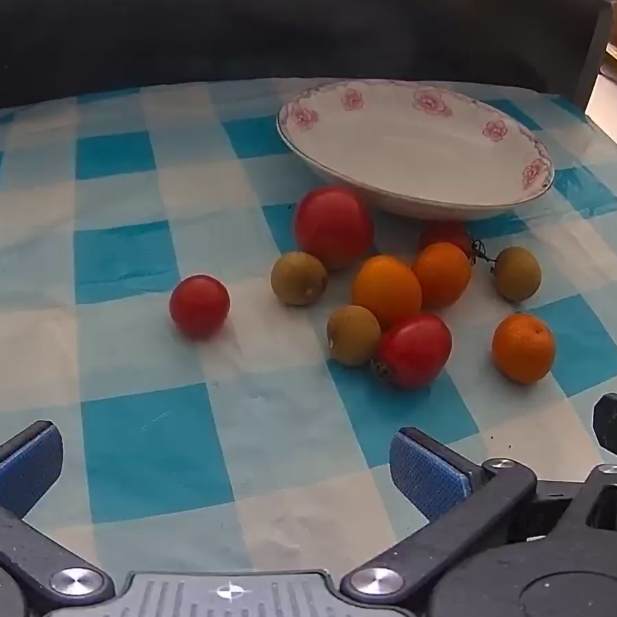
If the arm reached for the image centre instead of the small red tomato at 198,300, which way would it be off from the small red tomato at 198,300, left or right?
Right.
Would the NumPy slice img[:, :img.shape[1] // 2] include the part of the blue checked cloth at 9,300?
Yes.
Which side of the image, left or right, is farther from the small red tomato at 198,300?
Right.
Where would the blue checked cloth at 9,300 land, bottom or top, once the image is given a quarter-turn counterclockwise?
Bottom.
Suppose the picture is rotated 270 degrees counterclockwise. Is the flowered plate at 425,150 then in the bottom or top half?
Bottom.
